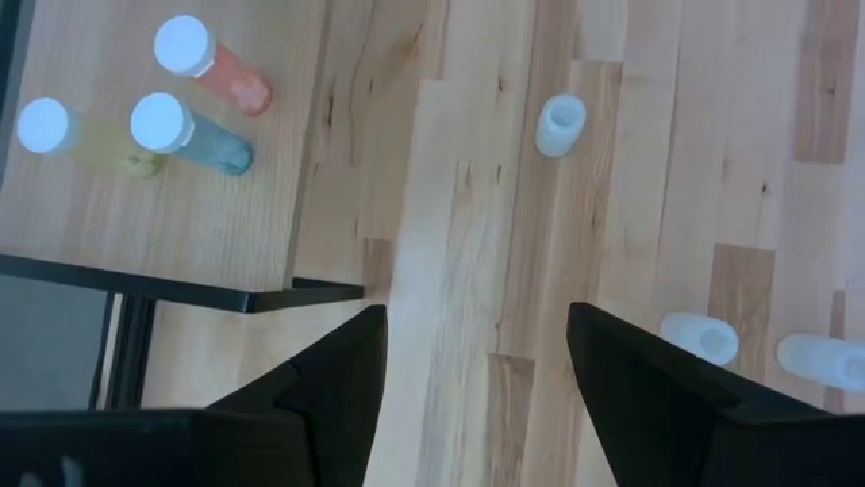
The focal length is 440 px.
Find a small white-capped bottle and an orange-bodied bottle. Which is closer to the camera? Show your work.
Small white-capped bottle: at (562, 114), depth ≈ 32.2 cm
Orange-bodied bottle: at (193, 54), depth ≈ 19.7 cm
Compare the depths: 19.7 < 32.2
Closer: orange-bodied bottle
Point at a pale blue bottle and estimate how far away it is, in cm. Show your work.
Pixel: (172, 130)
Opposite edges: (135, 107), (241, 172)
Size in pixels = √((241 - 135)² + (172 - 107)²) = 124 px
Real size ≈ 6.1 cm
Distance = focal length × real size / size in pixels = 440 × 6.1 / 124 = 21.6 cm
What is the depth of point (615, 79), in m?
0.38
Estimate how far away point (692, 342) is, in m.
0.30
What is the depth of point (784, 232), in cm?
35.0
